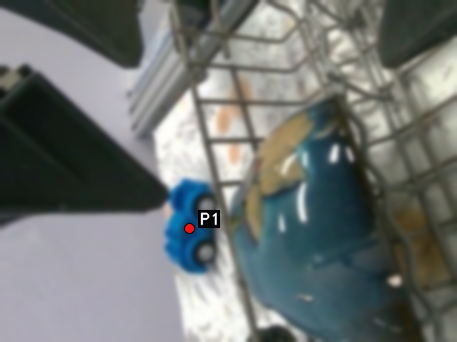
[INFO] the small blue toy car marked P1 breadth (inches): 2.1
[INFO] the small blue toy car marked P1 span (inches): 3.8
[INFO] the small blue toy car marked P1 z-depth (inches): 18.0
